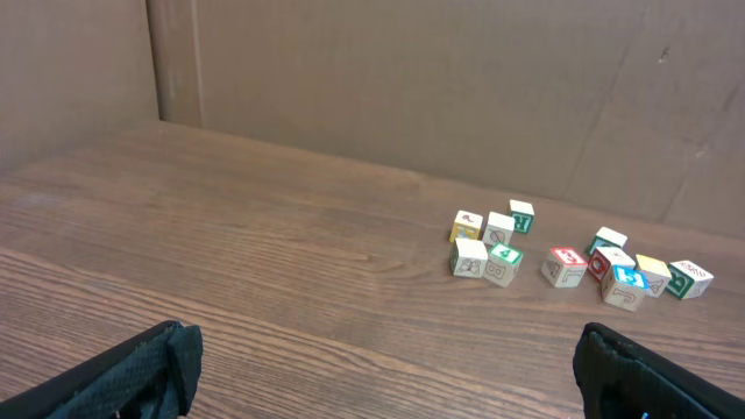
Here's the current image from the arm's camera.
Say whether the arm needs to shift left or right to align with the whitish cube at (624, 289).
Answer: right
Along the viewing direction, how far away is the whitish cube at (624, 289)?
Answer: That's 0.377 m.
